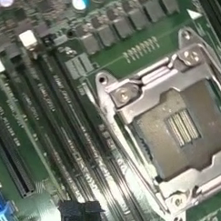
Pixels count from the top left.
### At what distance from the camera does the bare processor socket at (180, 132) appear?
roughly 219 millimetres

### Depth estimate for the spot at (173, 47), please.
roughly 215 millimetres

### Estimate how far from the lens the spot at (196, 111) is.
roughly 218 millimetres

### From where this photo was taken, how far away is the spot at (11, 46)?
roughly 180 millimetres

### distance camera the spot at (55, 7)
roughly 201 millimetres

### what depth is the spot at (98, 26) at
roughly 205 millimetres

